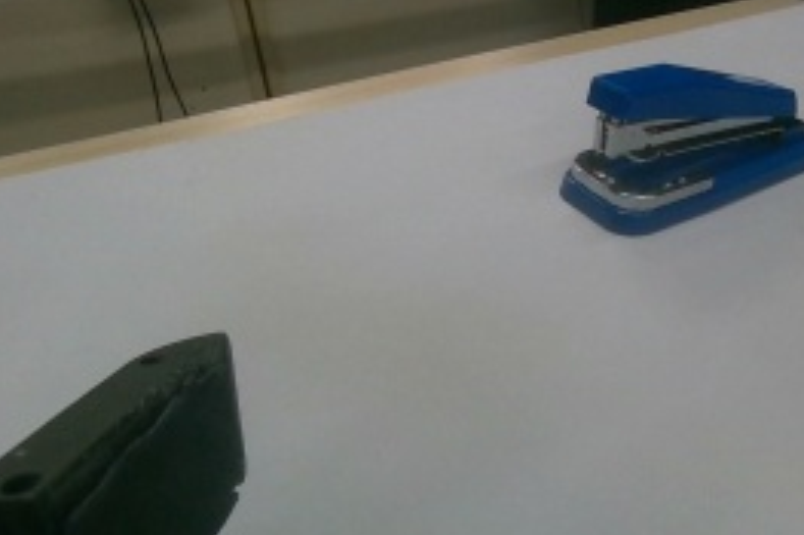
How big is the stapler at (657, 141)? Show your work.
Physical span: about 11.6 cm
Edges: (563, 177), (792, 91)
Apparent span = sqrt((792 - 563)^2 + (177 - 91)^2) = 245 px
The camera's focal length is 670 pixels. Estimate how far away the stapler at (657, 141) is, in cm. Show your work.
Depth = focal length * physical span / apparent span = 670 * 11.6 / 245 = 31.7 cm
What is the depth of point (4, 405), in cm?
21.9
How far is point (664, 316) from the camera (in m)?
0.245
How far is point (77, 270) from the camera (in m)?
0.280
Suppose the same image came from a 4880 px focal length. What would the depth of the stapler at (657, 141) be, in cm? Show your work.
Depth = focal length * physical span / apparent span = 4880 * 11.6 / 245 = 231.1 cm
